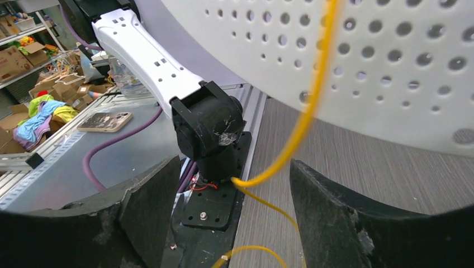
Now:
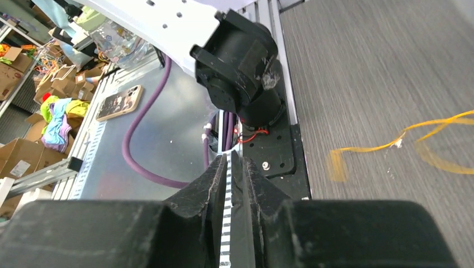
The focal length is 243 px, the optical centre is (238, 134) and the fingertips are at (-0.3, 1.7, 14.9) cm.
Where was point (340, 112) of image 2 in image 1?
[282, 191]
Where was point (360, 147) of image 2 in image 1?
[286, 224]
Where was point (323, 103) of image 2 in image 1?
[271, 179]
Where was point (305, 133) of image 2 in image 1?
[247, 199]
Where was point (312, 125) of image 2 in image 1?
[255, 195]
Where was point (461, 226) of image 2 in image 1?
out of view
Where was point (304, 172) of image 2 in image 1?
[233, 233]
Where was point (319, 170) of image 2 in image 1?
[246, 235]
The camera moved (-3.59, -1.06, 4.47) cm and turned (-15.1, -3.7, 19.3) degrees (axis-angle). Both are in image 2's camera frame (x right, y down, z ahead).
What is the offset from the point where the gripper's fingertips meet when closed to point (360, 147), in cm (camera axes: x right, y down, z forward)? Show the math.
Same point in image 1: (286, 224)
Lens distortion: small
Corrected for the turn = (286, 224) rotated by (15.1, 3.7, -19.3) degrees = (315, 136)
Parallax in x = 315 - 360 = -45 px
Pixels from centre = 315 - 238 = 77 px
Depth = (focal length * move right - pixels from centre * move ahead) / parallax = (243 * (-3.59) - 77 * 4.47) / (-45) = (-872.37 - 344.19) / (-45) = -1216.56 / (-45) = 27.0 cm
Right of the camera: about 13.7 cm
Down from the camera: about 1.4 cm
From the fingertips = (right, down, depth) - fingertips = (13.7, 1.4, 27.0) - (-0.3, 1.7, 14.9) = (14.0, -0.3, 12.1) cm
Between the fingers? no
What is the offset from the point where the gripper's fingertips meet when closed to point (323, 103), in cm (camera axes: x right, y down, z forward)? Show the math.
Same point in image 1: (271, 179)
Lens distortion: small
Corrected for the turn = (271, 179) rotated by (15.1, 3.7, -19.3) degrees = (289, 100)
Parallax in x = 289 - 323 = -34 px
Pixels from centre = 289 - 238 = 51 px
Depth = (focal length * move right - pixels from centre * move ahead) / parallax = (243 * (-3.59) - 51 * 4.47) / (-34) = (-872.37 - 227.97) / (-34) = -1100.34 / (-34) = 32.4 cm
Right of the camera = (x - centre x) * depth / focal length = (323 - 238) * 32.4 / 243 = 11.3 cm
Down from the camera = (y - centre y) * depth / focal length = (103 - 134) * 32.4 / 243 = -4.1 cm
From the fingertips = (right, down, depth) - fingertips = (11.3, -4.1, 32.4) - (-0.3, 1.7, 14.9) = (11.6, -5.8, 17.5) cm
Between the fingers? no
